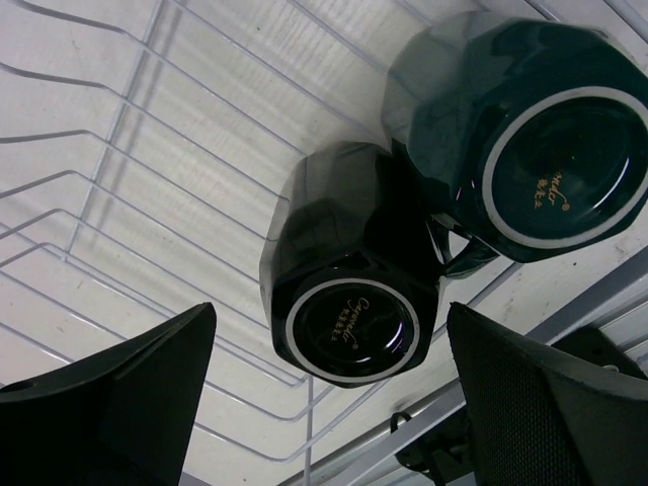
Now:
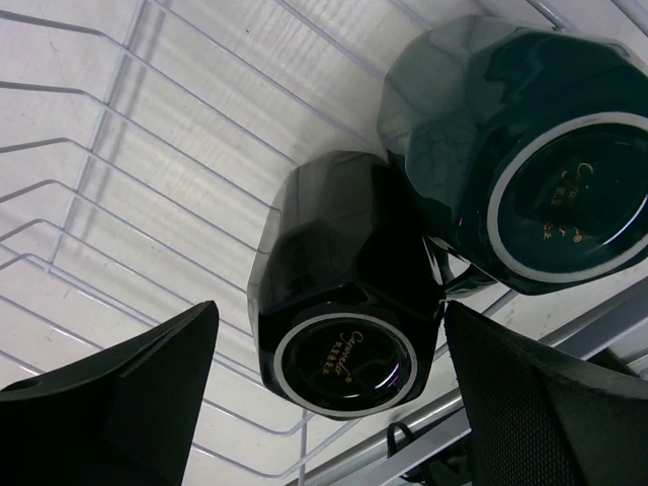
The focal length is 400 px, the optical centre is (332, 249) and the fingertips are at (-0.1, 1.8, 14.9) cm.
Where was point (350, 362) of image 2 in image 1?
[357, 328]
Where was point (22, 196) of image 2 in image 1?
[40, 187]
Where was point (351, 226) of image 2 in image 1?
[356, 205]
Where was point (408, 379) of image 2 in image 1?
[411, 343]
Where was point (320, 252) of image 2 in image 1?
[327, 227]
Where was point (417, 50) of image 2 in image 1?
[418, 44]
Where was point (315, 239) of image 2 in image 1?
[322, 215]
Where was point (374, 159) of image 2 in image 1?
[378, 149]
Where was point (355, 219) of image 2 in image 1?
[360, 199]
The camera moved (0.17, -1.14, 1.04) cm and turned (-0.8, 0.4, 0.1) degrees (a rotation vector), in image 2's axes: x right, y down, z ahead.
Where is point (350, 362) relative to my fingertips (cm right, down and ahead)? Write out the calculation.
Same point in image 1: (357, 328)
Lens distortion: small
Corrected for the turn = (357, 328) rotated by (0.8, -0.4, -0.1) degrees = (354, 322)
Shift in y = 322 - 362 = -40 px
Pixels from centre = 322 - 249 = 73 px
Depth = (focal length * move down - pixels from centre * move ahead) / shift = (400 * (-1.14) - 73 * 1.04) / (-40) = (-456 - 75.92) / (-40) = -531.92 / (-40) = 13.3 cm
Right of the camera = (x - centre x) * depth / focal length = (350 - 332) * 13.3 / 400 = 0.6 cm
Down from the camera = (y - centre y) * depth / focal length = (362 - 249) * 13.3 / 400 = 3.8 cm
Offset = (right, down, depth) - fingertips = (0.6, 3.8, 13.3) - (-0.1, 1.8, 14.9) = (0.7, 2.0, -1.6) cm
Between the fingers? maybe
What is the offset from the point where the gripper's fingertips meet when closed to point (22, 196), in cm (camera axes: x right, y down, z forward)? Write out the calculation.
Same point in image 1: (40, 187)
Lens distortion: small
Corrected for the turn = (40, 187) rotated by (0.8, -0.4, -0.1) degrees = (35, 181)
Shift in y = 181 - 196 = -15 px
Pixels from centre = 181 - 249 = -68 px
Depth = (focal length * move down - pixels from centre * move ahead) / shift = (400 * (-1.14) - (-68) * 1.04) / (-15) = (-456 - (-70.72)) / (-15) = -385.28 / (-15) = 25.7 cm
Right of the camera ≈ -20.2 cm
Down from the camera ≈ -3.4 cm
Offset = (right, down, depth) - fingertips = (-20.2, -3.4, 25.7) - (-0.1, 1.8, 14.9) = (-20.1, -5.2, 10.8) cm
Between the fingers? no
